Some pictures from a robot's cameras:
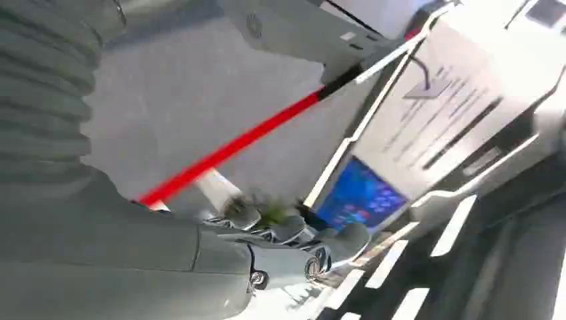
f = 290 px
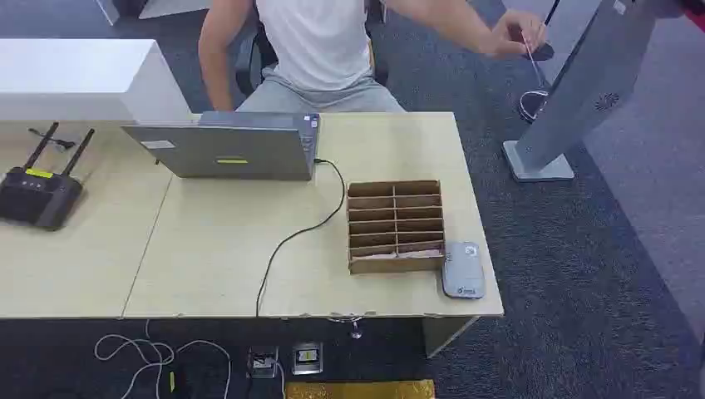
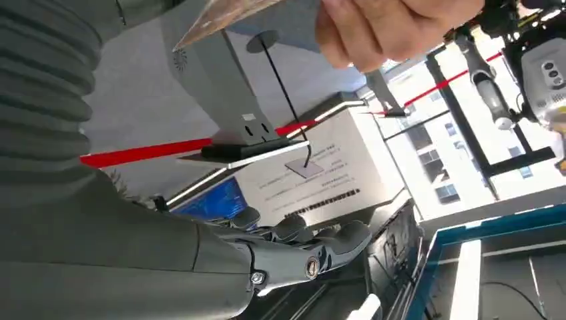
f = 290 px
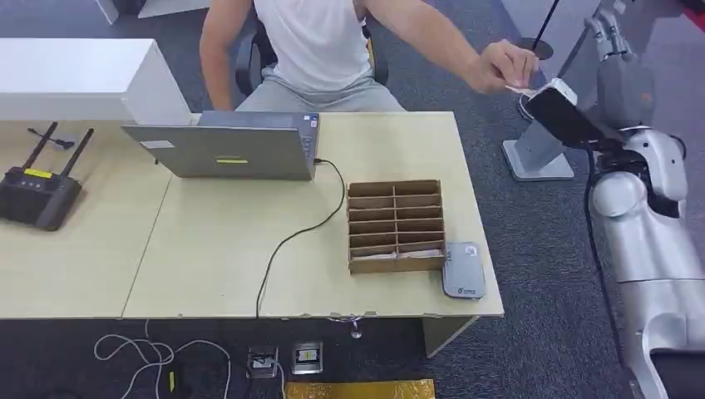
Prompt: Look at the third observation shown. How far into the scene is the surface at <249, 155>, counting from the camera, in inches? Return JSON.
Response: {"value_in": 40.5}

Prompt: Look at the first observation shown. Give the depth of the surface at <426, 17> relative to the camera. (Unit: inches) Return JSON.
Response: {"value_in": 162.8}

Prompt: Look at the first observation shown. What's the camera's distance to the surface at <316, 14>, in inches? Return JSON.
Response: {"value_in": 41.8}

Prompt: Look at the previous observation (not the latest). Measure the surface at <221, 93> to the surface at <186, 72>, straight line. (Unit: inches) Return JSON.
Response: {"value_in": 8.2}

